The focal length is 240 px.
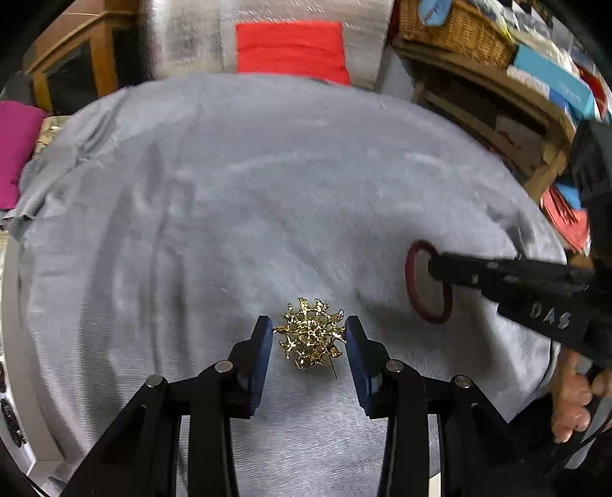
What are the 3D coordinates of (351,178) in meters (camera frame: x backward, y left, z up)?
(-0.257, -0.053, 0.098)

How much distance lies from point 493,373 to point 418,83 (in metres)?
1.211

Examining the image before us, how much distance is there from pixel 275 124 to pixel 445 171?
0.944 ft

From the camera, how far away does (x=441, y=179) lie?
28.7cm

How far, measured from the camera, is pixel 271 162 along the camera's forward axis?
26.9cm

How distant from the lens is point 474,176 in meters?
0.321

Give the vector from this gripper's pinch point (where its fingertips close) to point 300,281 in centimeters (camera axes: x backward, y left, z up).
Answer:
(-4.6, 0.4, 2.1)

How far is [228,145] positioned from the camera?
11.68 inches

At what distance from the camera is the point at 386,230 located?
0.215 m

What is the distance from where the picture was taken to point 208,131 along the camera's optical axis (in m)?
0.329

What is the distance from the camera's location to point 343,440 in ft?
0.394

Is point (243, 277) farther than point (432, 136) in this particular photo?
No

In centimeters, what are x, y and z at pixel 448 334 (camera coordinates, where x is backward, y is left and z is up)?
(-16.0, -11.6, -5.7)

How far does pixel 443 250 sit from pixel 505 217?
18.7 centimetres

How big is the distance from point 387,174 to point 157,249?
0.269 meters

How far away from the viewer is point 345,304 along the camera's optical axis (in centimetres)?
16.9

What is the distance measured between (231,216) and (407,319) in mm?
176

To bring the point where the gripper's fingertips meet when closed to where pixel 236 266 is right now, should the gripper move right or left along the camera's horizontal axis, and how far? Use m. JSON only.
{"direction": "left", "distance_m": 0.054}

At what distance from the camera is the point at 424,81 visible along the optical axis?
74.8 cm

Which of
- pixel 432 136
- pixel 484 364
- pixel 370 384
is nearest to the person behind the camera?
pixel 370 384

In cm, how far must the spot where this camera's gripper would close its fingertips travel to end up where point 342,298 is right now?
5.1

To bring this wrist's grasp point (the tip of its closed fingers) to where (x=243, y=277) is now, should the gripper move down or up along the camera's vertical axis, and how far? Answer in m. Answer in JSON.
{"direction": "up", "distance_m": 0.025}

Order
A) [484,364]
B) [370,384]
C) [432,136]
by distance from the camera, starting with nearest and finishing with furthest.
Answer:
[370,384] < [484,364] < [432,136]

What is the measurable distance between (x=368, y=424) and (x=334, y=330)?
76mm

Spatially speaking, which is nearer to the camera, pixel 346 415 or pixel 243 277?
pixel 346 415

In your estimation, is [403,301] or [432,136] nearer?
[403,301]

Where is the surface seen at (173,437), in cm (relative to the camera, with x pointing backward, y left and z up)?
(-5.1, 4.2, -5.6)
